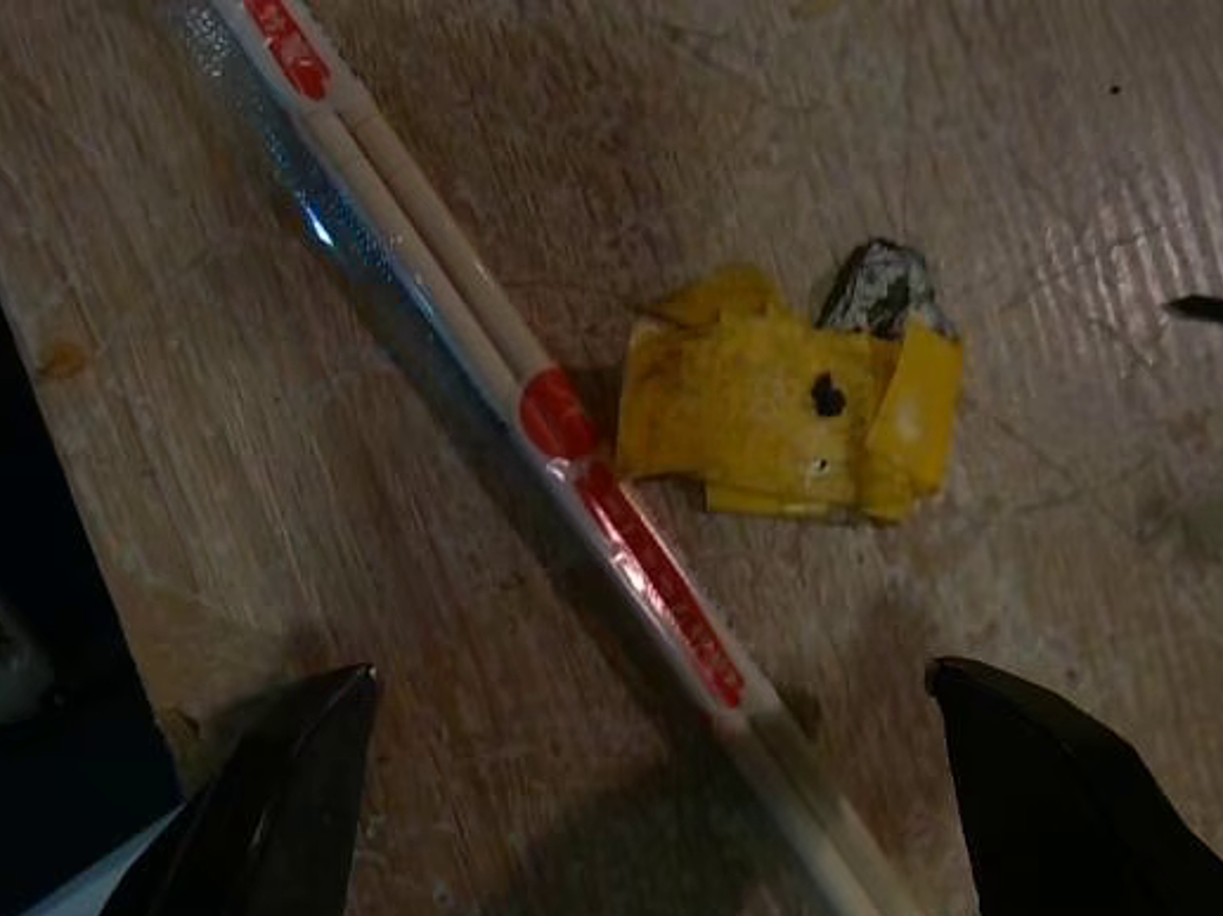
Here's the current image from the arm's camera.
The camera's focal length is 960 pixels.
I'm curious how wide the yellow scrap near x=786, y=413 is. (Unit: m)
0.023 m
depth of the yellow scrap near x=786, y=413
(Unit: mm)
114 mm
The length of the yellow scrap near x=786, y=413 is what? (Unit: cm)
4.1 cm
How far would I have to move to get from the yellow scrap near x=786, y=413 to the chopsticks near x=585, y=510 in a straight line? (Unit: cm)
2.6 cm
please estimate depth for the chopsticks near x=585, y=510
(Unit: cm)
11.3 cm
